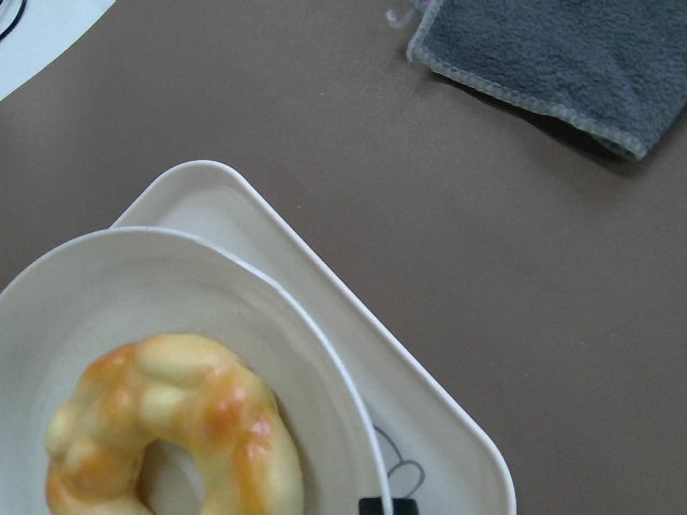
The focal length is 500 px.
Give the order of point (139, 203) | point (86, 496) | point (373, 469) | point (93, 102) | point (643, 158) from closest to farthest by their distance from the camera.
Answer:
point (373, 469), point (86, 496), point (643, 158), point (139, 203), point (93, 102)

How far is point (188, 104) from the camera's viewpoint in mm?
267

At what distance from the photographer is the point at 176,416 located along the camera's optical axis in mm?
171

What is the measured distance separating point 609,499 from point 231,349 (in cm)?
15.0

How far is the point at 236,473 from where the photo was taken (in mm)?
162

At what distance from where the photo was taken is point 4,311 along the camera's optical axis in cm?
19.7

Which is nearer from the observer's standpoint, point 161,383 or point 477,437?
point 161,383

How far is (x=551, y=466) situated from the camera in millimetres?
189

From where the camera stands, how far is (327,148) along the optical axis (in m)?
0.239

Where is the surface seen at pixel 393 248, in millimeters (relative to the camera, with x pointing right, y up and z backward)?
(22, 3, -221)

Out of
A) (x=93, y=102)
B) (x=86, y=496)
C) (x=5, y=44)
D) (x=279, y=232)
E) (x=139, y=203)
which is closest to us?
(x=86, y=496)

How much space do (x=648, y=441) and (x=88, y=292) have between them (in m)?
0.222

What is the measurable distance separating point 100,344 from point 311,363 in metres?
0.095

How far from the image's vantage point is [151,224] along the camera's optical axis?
25.6cm

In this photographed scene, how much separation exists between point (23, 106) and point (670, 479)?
37.7 centimetres

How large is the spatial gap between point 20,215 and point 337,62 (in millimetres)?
201

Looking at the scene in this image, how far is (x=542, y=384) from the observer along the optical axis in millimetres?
195

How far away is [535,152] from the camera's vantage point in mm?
212

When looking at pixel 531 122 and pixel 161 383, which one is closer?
pixel 161 383

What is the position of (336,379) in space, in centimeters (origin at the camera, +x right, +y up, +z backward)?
(-0.3, -4.1, -16.6)

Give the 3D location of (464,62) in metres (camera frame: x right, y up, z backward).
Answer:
(0.054, 0.087, -0.223)

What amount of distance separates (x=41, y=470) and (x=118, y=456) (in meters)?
0.055

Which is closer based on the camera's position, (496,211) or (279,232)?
(496,211)
